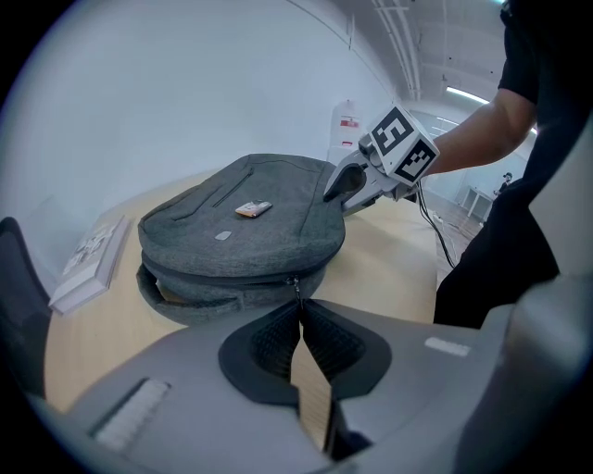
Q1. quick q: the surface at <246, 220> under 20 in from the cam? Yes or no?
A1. yes

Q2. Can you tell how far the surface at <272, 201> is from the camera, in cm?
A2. 28.1 cm from the camera.

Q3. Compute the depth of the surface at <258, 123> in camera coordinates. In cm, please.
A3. Maybe 74.9 cm.

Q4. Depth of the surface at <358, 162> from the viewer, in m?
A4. 0.212 m from the camera.

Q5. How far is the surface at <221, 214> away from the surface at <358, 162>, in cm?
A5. Somewhere around 24.9 cm.

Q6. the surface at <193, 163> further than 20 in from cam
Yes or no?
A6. yes

